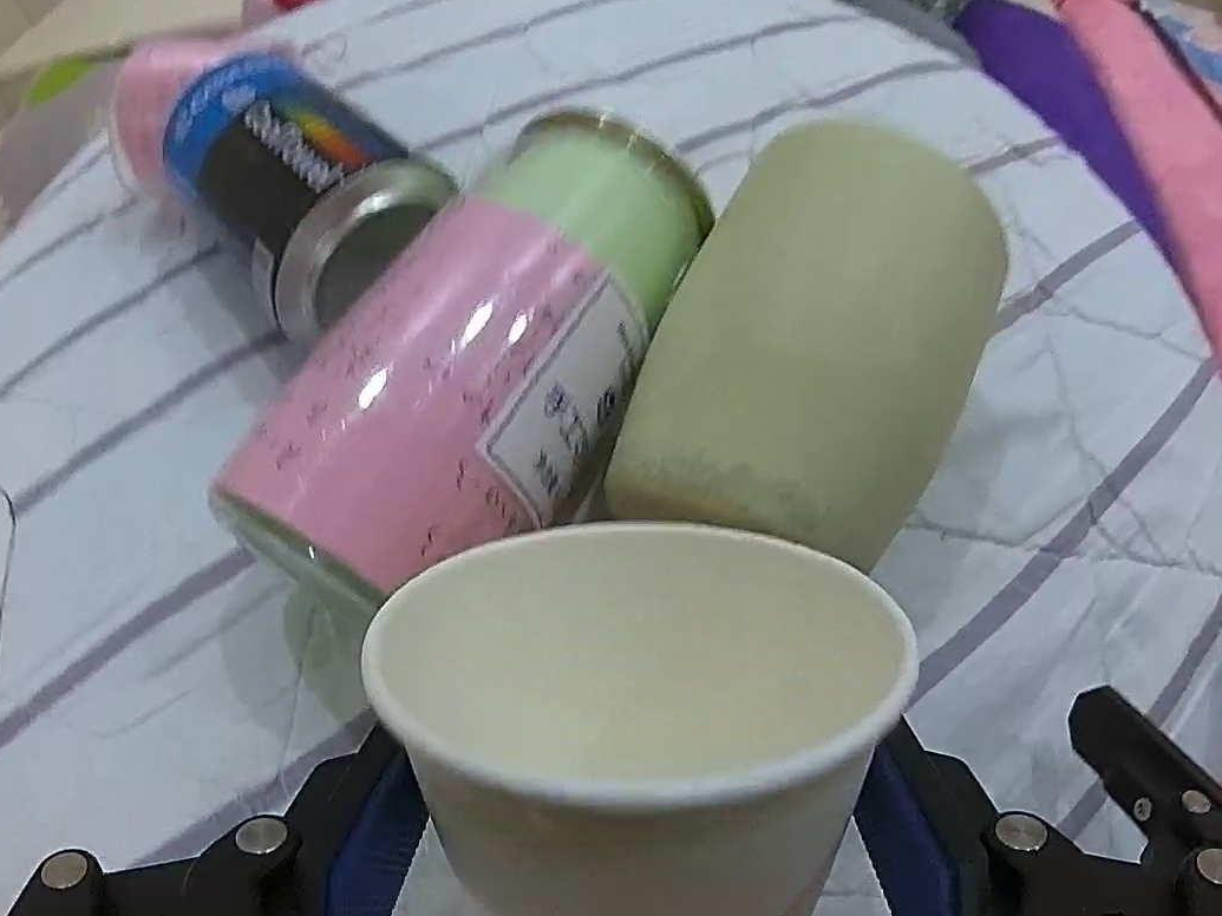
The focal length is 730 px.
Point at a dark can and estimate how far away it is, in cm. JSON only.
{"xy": [315, 190], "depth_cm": 16.0}
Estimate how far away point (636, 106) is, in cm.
26.6
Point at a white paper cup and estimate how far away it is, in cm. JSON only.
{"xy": [592, 851], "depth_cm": 7.2}
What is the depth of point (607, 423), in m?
0.163
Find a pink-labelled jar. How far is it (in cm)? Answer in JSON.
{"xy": [448, 420], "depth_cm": 13.1}
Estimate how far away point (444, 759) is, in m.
0.074
